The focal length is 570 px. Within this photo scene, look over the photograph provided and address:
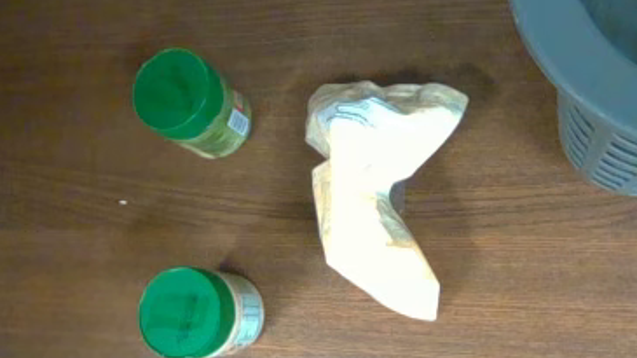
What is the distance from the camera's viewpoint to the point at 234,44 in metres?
0.540

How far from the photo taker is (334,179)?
1.356 ft

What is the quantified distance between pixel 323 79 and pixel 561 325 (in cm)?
28.1

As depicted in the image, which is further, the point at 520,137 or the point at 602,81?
the point at 520,137

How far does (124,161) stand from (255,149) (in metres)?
0.131

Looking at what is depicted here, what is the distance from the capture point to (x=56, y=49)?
0.601m

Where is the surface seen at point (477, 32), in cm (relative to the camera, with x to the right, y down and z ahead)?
(13.2, -12.1, 47.2)

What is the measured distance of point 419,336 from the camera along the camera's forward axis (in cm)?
42.7

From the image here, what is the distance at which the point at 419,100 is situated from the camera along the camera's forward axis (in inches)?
16.80

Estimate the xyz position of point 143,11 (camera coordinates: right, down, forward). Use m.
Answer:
(-0.168, -0.161, 0.580)

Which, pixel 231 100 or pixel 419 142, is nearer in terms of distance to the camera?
pixel 419 142

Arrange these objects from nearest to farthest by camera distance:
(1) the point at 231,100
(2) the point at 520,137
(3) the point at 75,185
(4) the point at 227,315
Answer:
1. (4) the point at 227,315
2. (2) the point at 520,137
3. (1) the point at 231,100
4. (3) the point at 75,185

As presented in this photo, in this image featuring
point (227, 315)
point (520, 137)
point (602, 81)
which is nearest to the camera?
point (602, 81)

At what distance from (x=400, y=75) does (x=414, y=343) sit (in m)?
0.221

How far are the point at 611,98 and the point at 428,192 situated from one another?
27.6 cm

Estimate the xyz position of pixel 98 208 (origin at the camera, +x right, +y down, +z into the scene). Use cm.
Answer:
(-20.3, 2.9, 54.2)

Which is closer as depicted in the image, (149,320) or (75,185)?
(149,320)

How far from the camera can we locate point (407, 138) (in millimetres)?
416

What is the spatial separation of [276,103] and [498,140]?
0.194 m

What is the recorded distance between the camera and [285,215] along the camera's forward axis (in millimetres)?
484

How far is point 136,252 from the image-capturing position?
0.520 metres

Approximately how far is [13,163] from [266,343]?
0.322 meters

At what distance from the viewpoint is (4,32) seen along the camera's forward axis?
627 mm
